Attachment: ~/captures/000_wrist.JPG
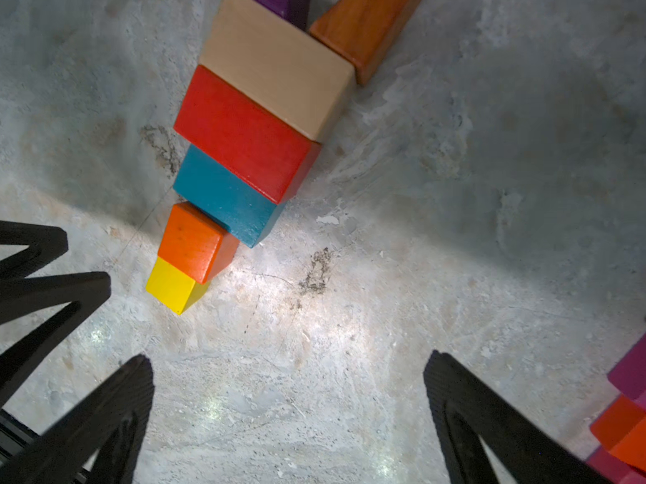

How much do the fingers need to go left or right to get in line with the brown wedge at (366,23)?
Something like 2.9 cm to the right.
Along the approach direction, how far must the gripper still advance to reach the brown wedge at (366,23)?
6.4 cm from the fingertips.
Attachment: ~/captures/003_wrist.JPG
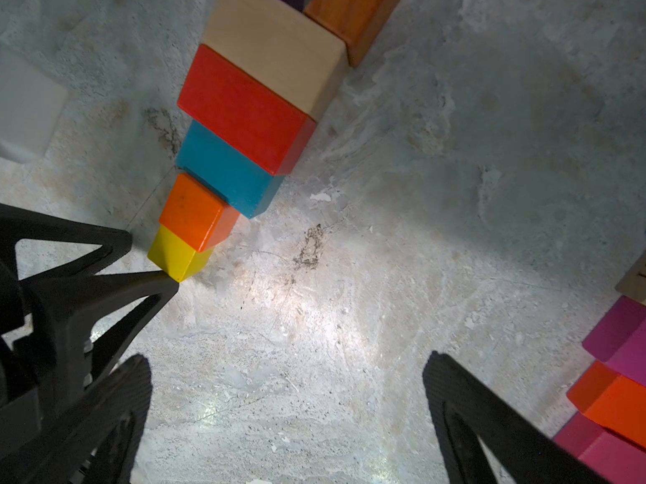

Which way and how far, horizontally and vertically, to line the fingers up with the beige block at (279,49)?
Move 0.3 cm to the left and 9.9 cm up.
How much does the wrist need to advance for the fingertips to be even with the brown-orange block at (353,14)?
I'd say 7.9 cm.
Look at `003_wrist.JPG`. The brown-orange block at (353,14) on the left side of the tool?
No
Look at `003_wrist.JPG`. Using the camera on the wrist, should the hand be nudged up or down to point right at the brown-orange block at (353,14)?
Shift up.
